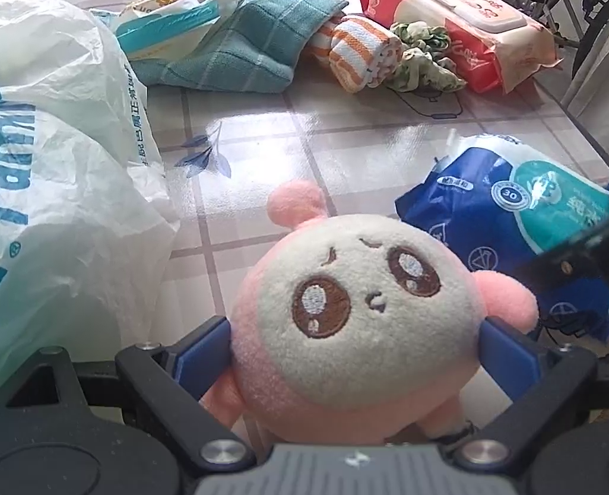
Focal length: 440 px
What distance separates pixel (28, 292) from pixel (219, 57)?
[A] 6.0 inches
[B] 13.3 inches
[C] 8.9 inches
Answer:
C
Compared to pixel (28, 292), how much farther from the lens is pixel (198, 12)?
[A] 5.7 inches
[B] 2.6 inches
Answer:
A
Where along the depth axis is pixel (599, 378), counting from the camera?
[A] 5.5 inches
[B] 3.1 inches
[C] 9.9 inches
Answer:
B
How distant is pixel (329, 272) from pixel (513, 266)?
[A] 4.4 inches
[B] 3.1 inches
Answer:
A
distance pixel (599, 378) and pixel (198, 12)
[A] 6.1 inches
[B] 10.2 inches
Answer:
B
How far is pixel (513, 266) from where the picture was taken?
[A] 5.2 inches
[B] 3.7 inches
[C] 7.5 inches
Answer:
C
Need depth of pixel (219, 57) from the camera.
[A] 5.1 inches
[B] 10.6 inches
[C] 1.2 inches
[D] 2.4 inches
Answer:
B
